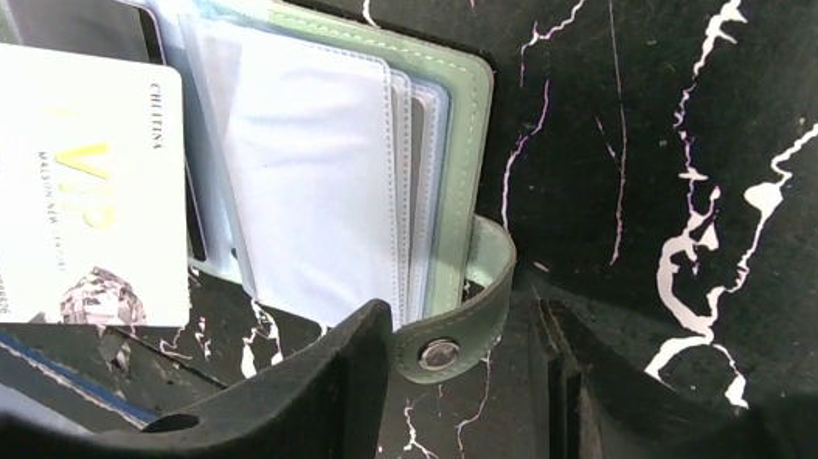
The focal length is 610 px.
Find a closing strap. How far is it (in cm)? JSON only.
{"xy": [436, 348], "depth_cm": 13.9}
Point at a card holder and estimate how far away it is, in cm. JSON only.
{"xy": [337, 131], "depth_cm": 14.8}
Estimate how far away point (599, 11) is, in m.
0.119
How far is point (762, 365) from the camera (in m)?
0.150
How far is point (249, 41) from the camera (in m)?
0.144
